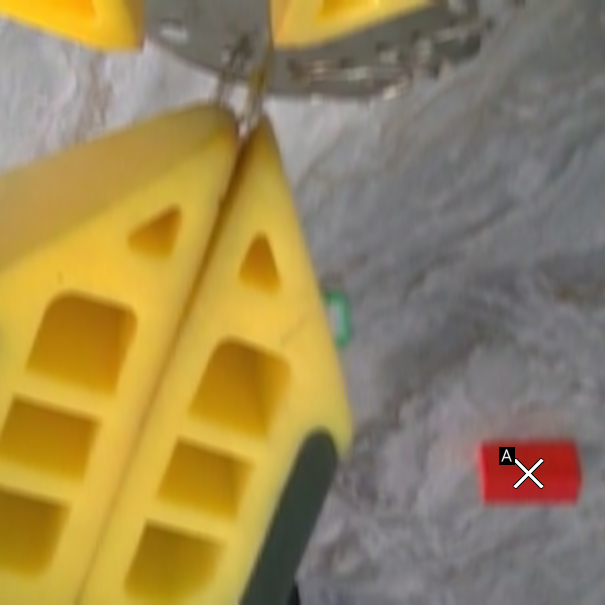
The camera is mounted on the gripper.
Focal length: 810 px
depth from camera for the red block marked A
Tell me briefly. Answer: 50.9 centimeters from the camera.
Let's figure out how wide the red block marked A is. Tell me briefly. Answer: It's about 3.9 centimeters across.
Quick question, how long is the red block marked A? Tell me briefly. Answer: Around 6.1 centimeters long.
